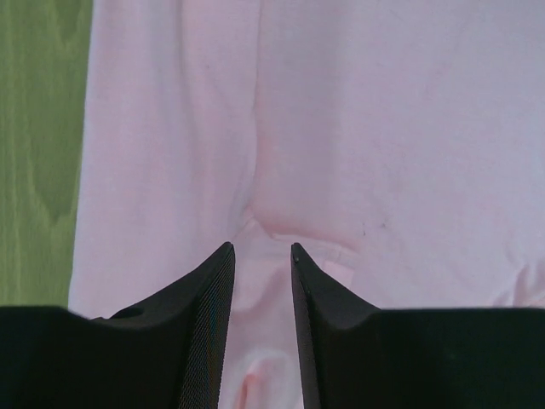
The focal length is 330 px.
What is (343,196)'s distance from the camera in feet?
0.728

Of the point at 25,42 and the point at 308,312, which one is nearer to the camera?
the point at 308,312

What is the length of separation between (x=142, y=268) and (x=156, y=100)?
0.353 feet

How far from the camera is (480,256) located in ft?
0.777

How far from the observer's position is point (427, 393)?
0.029 meters

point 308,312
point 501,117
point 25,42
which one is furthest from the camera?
point 501,117

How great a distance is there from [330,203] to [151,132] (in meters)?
0.123

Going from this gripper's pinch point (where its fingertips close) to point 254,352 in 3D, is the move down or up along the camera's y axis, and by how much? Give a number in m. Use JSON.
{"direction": "down", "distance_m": 0.084}

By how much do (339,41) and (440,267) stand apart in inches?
6.63

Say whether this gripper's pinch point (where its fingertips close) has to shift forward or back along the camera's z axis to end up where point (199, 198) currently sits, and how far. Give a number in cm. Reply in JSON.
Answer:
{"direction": "forward", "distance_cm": 6.5}

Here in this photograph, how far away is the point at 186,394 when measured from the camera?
0.235 ft

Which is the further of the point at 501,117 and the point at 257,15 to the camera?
the point at 501,117

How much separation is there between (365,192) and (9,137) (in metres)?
0.225

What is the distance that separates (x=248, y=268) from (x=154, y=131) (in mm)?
106

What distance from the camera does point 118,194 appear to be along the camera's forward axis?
8.26 inches

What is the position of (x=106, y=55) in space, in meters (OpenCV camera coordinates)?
(-0.101, -0.092, 0.198)

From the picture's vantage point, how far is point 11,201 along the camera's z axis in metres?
0.206

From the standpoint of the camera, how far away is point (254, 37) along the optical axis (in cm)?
20.4

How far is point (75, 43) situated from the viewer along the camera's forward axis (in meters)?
0.196

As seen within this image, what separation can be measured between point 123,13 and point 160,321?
20.2 cm

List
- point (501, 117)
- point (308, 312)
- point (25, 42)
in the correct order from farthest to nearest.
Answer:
point (501, 117) > point (25, 42) > point (308, 312)

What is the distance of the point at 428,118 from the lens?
0.219 metres

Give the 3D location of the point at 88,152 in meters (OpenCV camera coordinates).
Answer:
(-0.115, -0.035, 0.205)

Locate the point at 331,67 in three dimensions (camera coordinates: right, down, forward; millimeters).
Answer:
(36, -89, 210)

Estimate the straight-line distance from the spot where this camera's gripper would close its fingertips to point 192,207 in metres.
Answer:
0.083

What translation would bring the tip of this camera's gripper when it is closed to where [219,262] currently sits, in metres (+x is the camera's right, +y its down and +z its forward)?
(-0.014, 0.003, -0.033)

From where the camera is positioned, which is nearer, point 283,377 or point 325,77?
point 325,77
